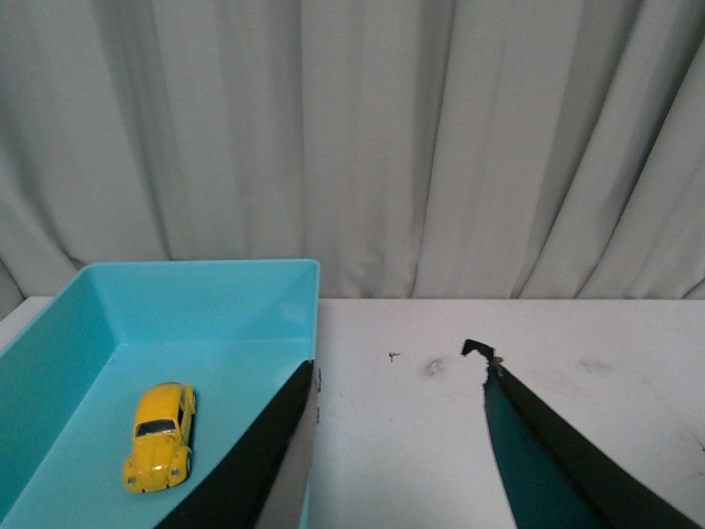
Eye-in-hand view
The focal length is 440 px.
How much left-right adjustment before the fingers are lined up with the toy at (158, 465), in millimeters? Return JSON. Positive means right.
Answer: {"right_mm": -156}
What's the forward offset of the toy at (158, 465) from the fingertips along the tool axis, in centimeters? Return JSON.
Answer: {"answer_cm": 13.6}
